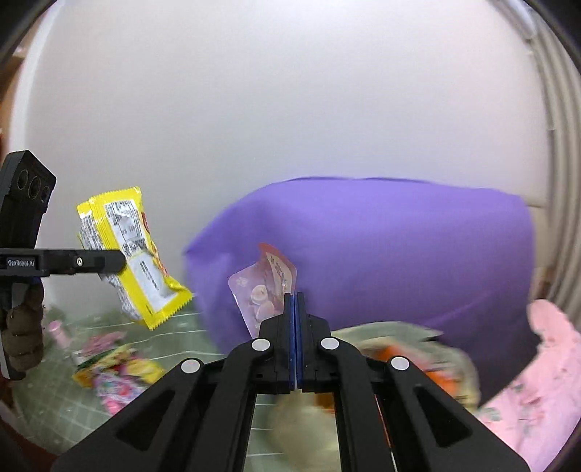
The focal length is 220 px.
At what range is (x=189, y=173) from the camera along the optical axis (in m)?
0.367

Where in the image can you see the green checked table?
[47,399]

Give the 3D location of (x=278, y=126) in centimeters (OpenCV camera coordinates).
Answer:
(-2.2, -21.2, 36.8)

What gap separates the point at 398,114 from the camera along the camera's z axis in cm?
39.4

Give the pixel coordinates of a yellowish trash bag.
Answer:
[421,346]

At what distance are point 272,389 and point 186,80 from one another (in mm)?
464

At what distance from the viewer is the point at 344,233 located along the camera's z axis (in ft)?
1.134

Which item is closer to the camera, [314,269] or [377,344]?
[377,344]

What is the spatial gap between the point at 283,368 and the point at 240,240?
320mm

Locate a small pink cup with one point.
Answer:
(58, 330)

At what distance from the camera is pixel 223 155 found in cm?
36.8

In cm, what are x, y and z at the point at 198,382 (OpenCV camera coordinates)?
(-2.8, 4.2, 5.4)

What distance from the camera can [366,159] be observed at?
0.418m

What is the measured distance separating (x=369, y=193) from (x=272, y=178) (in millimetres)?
180

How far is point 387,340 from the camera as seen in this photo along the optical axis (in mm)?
239

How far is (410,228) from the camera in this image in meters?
0.361

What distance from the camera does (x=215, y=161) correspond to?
0.369 metres

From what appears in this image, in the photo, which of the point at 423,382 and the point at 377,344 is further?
the point at 377,344

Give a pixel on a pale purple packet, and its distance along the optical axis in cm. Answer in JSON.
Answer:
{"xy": [261, 291], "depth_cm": 14.6}

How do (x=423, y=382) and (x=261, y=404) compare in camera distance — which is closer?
(x=423, y=382)

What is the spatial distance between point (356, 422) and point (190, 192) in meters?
0.417
